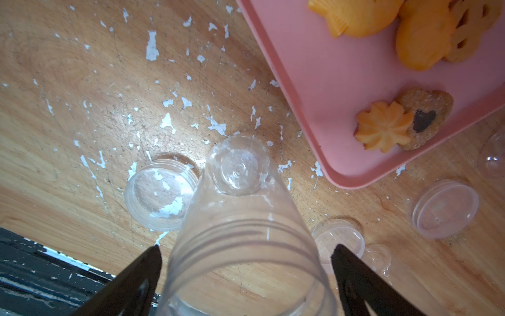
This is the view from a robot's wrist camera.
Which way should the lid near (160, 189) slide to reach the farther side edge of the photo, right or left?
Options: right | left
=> right
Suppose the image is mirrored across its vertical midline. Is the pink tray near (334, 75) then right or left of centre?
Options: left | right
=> left
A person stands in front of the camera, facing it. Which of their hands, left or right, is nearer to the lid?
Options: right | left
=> right
